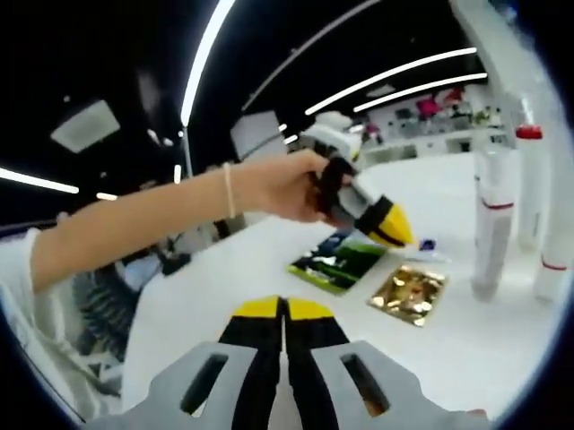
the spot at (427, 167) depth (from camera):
21.0 in
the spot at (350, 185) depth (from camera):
7.5 in
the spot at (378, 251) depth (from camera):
9.2 in
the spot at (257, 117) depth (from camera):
156.0 in
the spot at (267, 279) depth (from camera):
10.7 in
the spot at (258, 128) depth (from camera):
157.1 in
